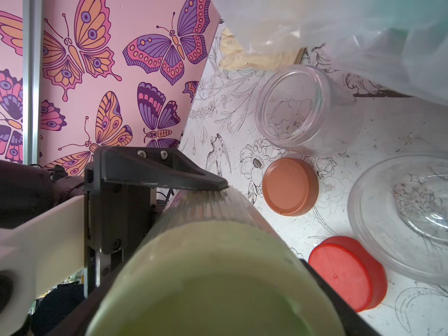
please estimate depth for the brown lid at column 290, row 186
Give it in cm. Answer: 27.8
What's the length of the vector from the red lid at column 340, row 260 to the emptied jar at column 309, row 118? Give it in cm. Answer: 15.2
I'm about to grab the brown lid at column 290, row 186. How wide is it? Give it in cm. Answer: 8.2
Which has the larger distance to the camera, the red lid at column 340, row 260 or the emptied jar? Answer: red lid
